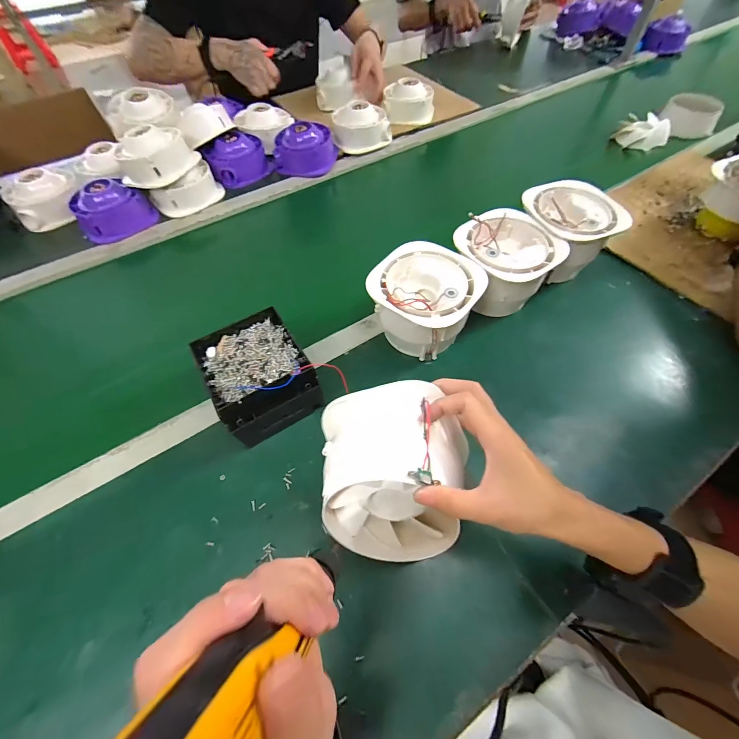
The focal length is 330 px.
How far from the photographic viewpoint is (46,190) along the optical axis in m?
0.666

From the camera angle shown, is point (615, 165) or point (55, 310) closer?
point (55, 310)

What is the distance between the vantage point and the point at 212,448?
42.3 centimetres

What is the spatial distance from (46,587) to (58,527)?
0.058 metres

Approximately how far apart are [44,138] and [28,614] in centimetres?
161.1

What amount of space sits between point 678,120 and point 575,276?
80.2cm

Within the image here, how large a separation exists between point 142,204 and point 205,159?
166mm

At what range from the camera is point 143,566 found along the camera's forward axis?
366 millimetres

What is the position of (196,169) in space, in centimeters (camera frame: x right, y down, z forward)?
(-35.7, -41.3, 68.9)

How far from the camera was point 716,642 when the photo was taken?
254 millimetres

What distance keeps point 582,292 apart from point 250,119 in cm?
83.7

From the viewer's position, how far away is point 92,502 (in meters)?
0.391

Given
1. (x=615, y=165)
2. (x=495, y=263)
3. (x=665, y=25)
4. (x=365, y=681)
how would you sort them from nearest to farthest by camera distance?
1. (x=365, y=681)
2. (x=495, y=263)
3. (x=615, y=165)
4. (x=665, y=25)

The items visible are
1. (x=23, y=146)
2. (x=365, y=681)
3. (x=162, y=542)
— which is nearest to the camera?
(x=365, y=681)

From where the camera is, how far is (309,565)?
19.8cm

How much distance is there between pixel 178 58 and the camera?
85.2 cm

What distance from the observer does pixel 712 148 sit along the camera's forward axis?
93.6cm

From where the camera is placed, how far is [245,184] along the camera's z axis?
0.757 metres

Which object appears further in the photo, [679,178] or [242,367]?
[679,178]

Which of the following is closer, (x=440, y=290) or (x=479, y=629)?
(x=479, y=629)

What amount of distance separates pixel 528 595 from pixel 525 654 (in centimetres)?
4.8

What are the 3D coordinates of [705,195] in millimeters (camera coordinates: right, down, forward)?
(665, -344, 661)

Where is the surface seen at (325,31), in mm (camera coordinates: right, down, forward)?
(-151, -1160, 1148)
